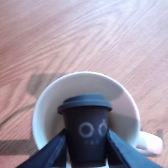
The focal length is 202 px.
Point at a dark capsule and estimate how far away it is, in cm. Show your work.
Pixel: (85, 119)
Edge pixels: (84, 94), (84, 167)
Apparent size = 167 - 94 = 73 px
True size ≈ 4.1 cm
Depth = focal length × true size / apparent size = 202 × 4.1 / 73 = 11.3 cm
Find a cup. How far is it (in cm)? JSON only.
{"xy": [39, 111], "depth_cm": 15.9}
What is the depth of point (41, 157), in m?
0.094
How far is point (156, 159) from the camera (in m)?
0.222
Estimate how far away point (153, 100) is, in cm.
24.6
